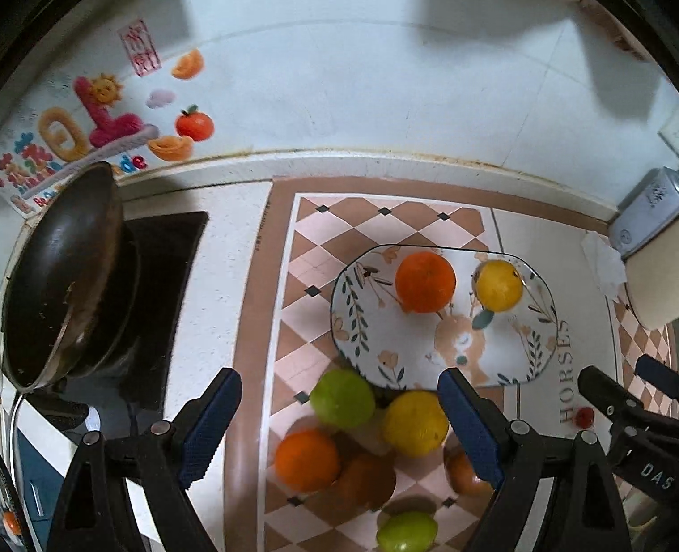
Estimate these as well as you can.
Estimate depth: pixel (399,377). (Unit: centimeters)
roughly 25.4 centimeters
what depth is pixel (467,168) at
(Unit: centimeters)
roughly 34.7 centimeters
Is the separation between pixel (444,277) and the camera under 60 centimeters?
yes
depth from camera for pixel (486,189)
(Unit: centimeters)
roughly 37.7 centimeters
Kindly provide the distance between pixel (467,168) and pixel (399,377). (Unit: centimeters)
roughly 30.2 centimeters
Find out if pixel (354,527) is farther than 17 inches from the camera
no
